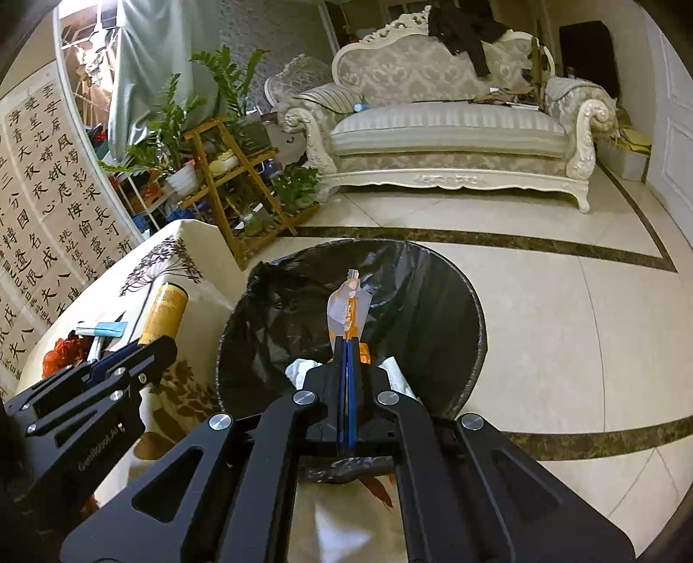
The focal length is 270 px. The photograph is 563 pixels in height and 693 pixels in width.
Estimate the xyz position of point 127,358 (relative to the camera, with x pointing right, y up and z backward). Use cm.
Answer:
(-11.4, -4.1, -9.9)

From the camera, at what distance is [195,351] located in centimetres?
23.7

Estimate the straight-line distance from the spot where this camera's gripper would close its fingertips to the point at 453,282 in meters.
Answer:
0.16

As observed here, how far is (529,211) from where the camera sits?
43.42 inches

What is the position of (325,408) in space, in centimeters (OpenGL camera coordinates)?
(-0.7, -4.2, -7.9)

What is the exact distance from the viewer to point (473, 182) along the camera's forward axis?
3.970ft

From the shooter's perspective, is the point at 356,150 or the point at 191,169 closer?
the point at 191,169

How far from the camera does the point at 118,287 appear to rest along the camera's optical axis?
298mm

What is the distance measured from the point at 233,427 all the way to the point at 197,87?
1700 mm

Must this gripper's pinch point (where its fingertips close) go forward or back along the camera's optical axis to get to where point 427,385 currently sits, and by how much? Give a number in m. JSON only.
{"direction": "forward", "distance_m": 0.118}

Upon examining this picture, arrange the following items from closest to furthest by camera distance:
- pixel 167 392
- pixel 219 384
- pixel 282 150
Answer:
pixel 167 392, pixel 219 384, pixel 282 150

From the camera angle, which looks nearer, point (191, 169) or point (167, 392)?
point (167, 392)

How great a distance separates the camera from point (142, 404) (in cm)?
13.7

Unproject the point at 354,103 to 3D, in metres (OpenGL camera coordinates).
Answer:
(0.050, 1.191, -1.525)

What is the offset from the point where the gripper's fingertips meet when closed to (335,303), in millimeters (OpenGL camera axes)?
(-8, 23, -19)

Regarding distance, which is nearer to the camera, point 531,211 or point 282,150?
point 531,211

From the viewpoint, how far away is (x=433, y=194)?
139.8 centimetres

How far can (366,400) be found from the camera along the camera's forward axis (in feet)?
0.27

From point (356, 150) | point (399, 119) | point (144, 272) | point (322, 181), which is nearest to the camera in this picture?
point (144, 272)

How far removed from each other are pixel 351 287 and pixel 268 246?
1.39 meters

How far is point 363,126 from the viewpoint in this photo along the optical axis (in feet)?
4.02

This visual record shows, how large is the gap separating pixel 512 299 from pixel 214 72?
156.1 centimetres

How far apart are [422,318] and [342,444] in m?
0.22

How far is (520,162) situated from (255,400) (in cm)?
140.6

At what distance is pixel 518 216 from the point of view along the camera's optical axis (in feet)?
3.60

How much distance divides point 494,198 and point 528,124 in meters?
0.47

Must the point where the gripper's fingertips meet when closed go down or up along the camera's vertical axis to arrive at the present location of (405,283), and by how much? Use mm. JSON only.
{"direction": "up", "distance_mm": 32}
